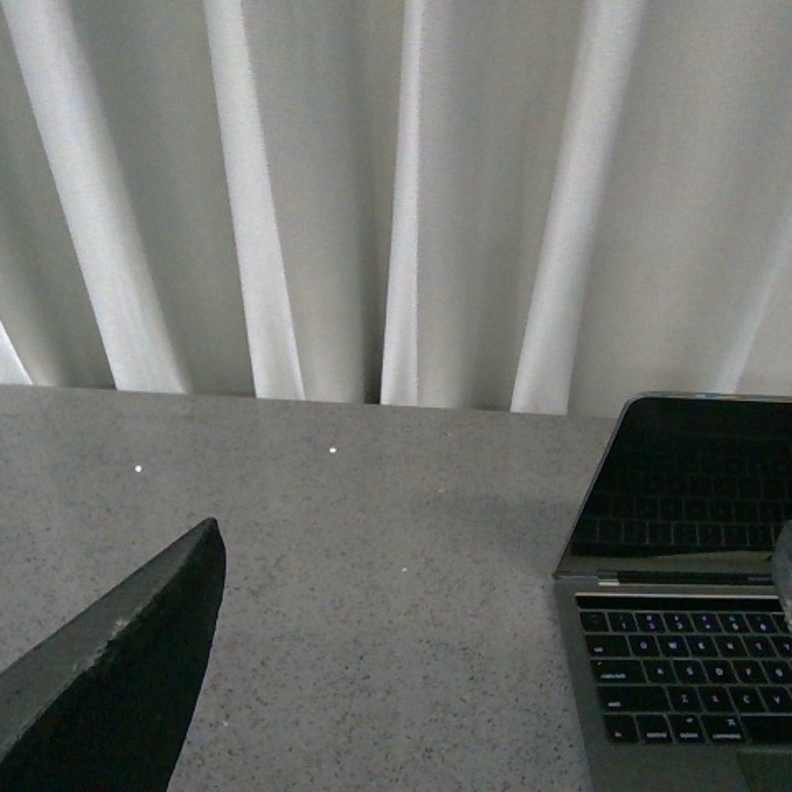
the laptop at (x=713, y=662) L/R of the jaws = Right
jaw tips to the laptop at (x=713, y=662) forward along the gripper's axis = 19.4 centimeters
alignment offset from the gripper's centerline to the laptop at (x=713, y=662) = Right: 16.6 centimeters / down: 27.1 centimeters
